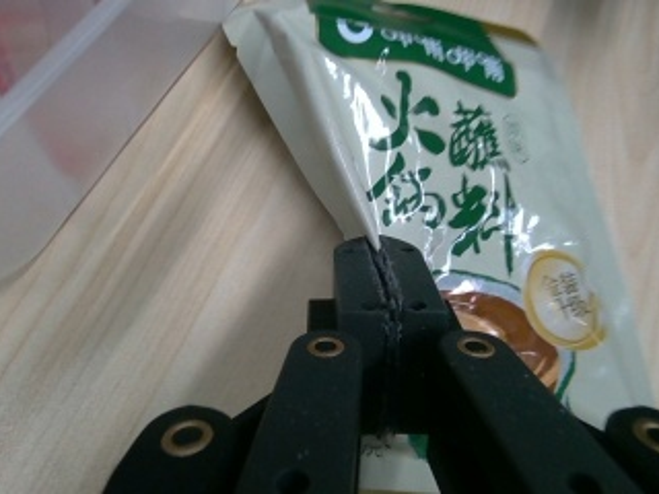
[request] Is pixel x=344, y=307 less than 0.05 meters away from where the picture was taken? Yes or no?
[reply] no
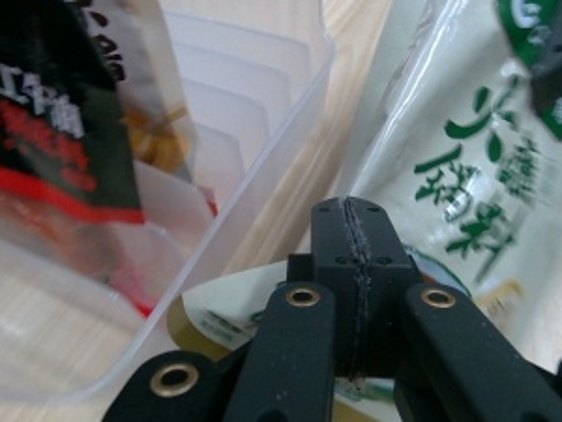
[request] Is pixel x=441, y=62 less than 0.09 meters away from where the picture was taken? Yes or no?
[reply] no
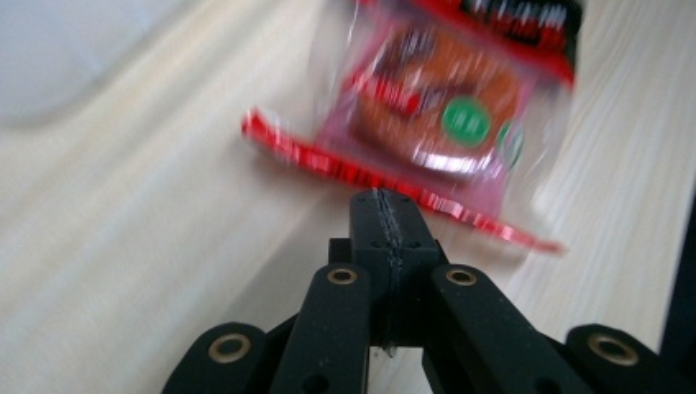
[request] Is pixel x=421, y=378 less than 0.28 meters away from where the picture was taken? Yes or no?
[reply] yes
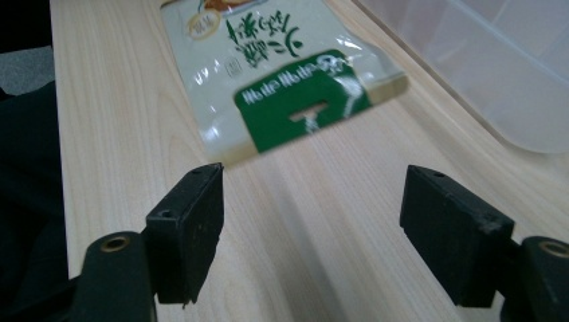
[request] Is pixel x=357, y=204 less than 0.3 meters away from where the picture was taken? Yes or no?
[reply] yes
